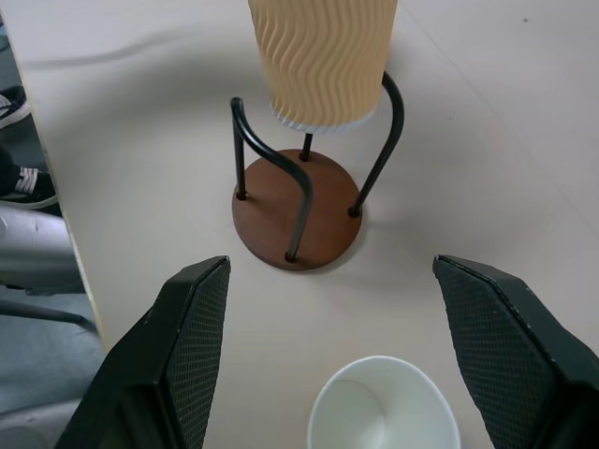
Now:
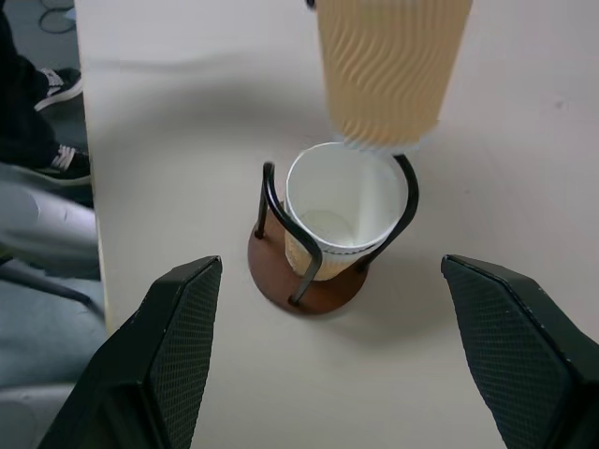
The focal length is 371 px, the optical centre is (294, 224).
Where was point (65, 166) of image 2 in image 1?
[30, 188]
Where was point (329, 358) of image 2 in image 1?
[338, 309]
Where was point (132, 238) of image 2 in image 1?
[108, 226]
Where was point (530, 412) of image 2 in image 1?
on the gripper
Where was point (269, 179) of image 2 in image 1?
[240, 117]
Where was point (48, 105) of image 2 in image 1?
[1, 128]
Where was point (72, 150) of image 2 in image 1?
[34, 170]
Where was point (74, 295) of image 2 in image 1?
[66, 317]
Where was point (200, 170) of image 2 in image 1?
[167, 144]
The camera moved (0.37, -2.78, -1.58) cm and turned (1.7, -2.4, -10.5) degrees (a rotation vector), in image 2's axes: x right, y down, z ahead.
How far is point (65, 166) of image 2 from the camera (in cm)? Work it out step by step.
Same point in image 1: (30, 188)
Lens distortion: small
With the camera's turn undone = (30, 188) rotated by (-1.7, 2.4, 10.5) degrees = (63, 155)
Parallax in y = 155 - 166 = -11 px
Pixels from centre = 155 - 224 = -69 px
Depth = (focal length * move down - pixels from centre * move ahead) / parallax = (371 * (-2.78) - (-69) * (-1.58)) / (-11) = (-1031.38 - 109.02) / (-11) = -1140.4 / (-11) = 103.7 cm
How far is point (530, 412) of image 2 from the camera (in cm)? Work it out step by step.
Same point in image 1: it moves with the camera, so can't triangulate
Depth ~ 6.7 cm
